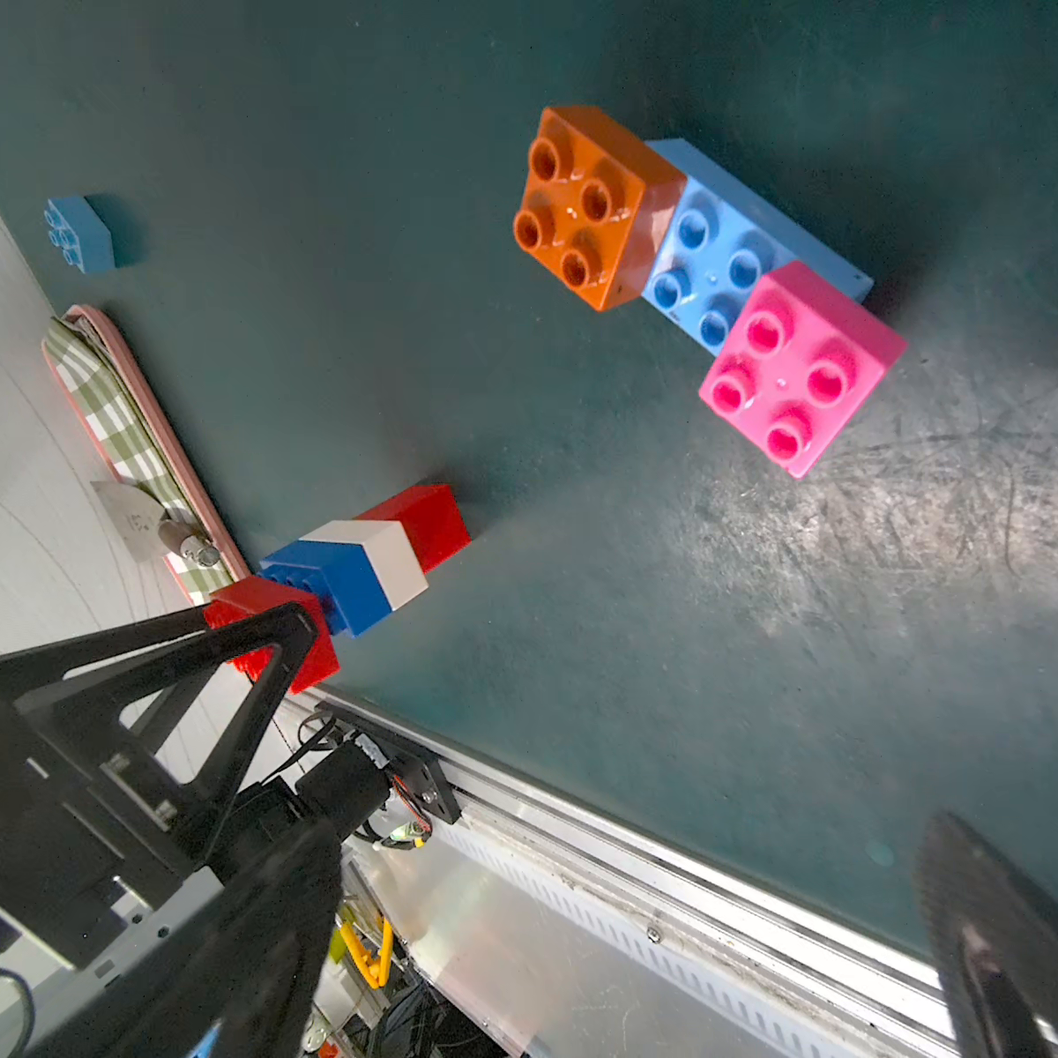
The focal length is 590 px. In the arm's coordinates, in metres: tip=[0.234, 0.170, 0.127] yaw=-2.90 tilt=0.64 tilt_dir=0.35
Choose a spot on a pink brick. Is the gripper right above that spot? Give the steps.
Pink brick: at (808, 354)
Spot straight below the gripper: (850, 528)
Offset right in the image ≈ -0.008 m
Offset up in the image ≈ 0.056 m
Image right, in the arm's axes = (cos(yaw), sin(yaw)) = (cos(-2.90), sin(-2.90)) = (-0.971, -0.239)
Image up, in the arm's axes = (-sin(yaw), cos(yaw)) = (0.239, -0.971)
Move = offset right × image right + offset up × image up = -0.008 × (-0.971, -0.239) + 0.056 × (0.239, -0.971) = (0.021, -0.052) m
New position = tip + move = (0.234, 0.170) + (0.021, -0.052) = (0.255, 0.118) m
Distance to move = √(0.021² + (-0.052)²) = 0.056 m
Lined up (within 0.02 m)? 0.056 ≥ 0.02, so no
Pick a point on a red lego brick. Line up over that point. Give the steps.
Red lego brick: at (427, 509)
Spot straight below the gripper: (850, 528)
Offset right in the image ≈ -0.185 m
Offset up in the image ≈ -0.047 m, ignoring height (the point only appears above the landing spot because of the viewpoint)
Image right, in the arm's axes = (cos(yaw), sin(yaw)) = (cos(-2.90), sin(-2.90)) = (-0.971, -0.239)
Image up, in the arm's axes = (-sin(yaw), cos(yaw)) = (0.239, -0.971)
Move = offset right × image right + offset up × image up = -0.185 × (-0.971, -0.239) + (-0.047) × (0.239, -0.971) = (0.168, 0.090) m
New position = tip + move = (0.234, 0.170) + (0.168, 0.090) = (0.402, 0.260) m
Distance to move = √(0.168² + 0.090²) = 0.191 m
Lined up to begin with (within 0.02 m)? 0.191 ≥ 0.02, so no
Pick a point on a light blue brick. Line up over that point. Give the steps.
Light blue brick: at (733, 236)
Spot straight below the gripper: (850, 528)
Offset right in the image ≈ -0.037 m
Offset up in the image ≈ 0.075 m
Image right, in the arm's axes = (cos(yaw), sin(yaw)) = (cos(-2.90), sin(-2.90)) = (-0.971, -0.239)
Image up, in the arm's axes = (-sin(yaw), cos(yaw)) = (0.239, -0.971)
Move = offset right × image right + offset up × image up = -0.037 × (-0.971, -0.239) + 0.075 × (0.239, -0.971) = (0.054, -0.064) m
New position = tip + move = (0.234, 0.170) + (0.054, -0.064) = (0.288, 0.106) m
Distance to move = √(0.054² + (-0.064)²) = 0.084 m
Lined up to begin with (within 0.02 m)? 0.084 ≥ 0.02, so no
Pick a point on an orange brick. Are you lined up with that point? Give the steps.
Orange brick: at (603, 189)
Spot straight below the gripper: (850, 528)
Offset right in the image ≈ -0.058 m
Offset up in the image ≈ 0.085 m
Image right, in the arm's axes = (cos(yaw), sin(yaw)) = (cos(-2.90), sin(-2.90)) = (-0.971, -0.239)
Image up, in the arm's axes = (-sin(yaw), cos(yaw)) = (0.239, -0.971)
Move = offset right × image right + offset up × image up = -0.058 × (-0.971, -0.239) + 0.085 × (0.239, -0.971) = (0.077, -0.069) m
New position = tip + move = (0.234, 0.170) + (0.077, -0.069) = (0.311, 0.101) m
Distance to move = √(0.077² + (-0.069)²) = 0.103 m
Lined up (within 0.02 m)? 0.103 ≥ 0.02, so no
